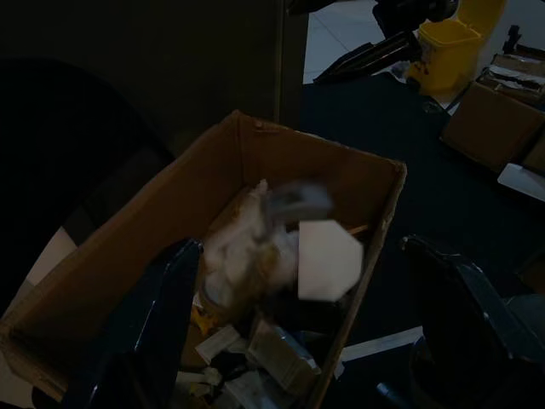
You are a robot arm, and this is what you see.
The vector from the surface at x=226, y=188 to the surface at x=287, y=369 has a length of 35 cm.
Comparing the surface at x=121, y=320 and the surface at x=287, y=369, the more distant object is the surface at x=287, y=369.
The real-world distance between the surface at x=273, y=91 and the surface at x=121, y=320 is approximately 72 cm.
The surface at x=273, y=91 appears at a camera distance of 74 cm.
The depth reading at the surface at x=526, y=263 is 99 cm.
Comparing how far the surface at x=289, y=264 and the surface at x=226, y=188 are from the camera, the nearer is the surface at x=289, y=264.
